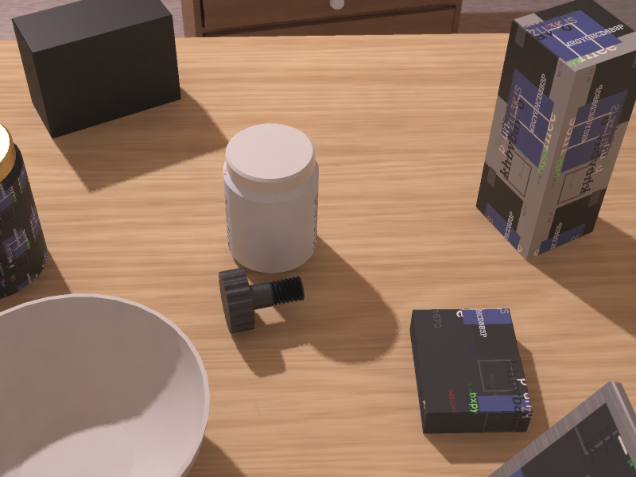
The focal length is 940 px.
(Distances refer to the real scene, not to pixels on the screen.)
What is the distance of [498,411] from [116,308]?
10.88 inches

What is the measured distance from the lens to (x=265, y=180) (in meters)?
0.699

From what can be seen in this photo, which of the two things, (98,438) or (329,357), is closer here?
(98,438)

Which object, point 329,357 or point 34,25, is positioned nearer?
point 329,357

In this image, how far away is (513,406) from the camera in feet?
2.156

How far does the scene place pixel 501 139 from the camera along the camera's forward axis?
29.97 inches

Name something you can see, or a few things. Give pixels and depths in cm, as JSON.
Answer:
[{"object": "bolt", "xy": [253, 296], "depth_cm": 71.5}, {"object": "jar", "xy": [271, 197], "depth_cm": 71.0}, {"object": "box", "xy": [98, 61], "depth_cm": 85.4}]

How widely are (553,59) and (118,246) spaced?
0.380m

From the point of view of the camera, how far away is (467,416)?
656 millimetres

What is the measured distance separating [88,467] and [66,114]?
364 mm

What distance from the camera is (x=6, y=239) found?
70.8 cm

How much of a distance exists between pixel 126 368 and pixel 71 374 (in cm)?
4.0

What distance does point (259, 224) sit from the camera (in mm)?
727

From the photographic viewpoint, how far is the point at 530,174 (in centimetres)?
74.1

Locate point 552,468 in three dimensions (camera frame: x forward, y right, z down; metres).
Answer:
(0.511, 0.127, 0.124)

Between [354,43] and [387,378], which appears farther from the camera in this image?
[354,43]

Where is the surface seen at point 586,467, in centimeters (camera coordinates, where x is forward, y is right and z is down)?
(49.2, 14.0, 11.9)

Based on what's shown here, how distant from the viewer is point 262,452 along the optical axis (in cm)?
65.8
